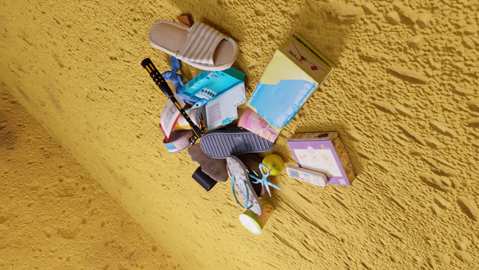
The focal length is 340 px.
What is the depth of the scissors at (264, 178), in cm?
104.5
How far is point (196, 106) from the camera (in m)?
1.022
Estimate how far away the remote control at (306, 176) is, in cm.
94.1
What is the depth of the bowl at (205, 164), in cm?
121.3
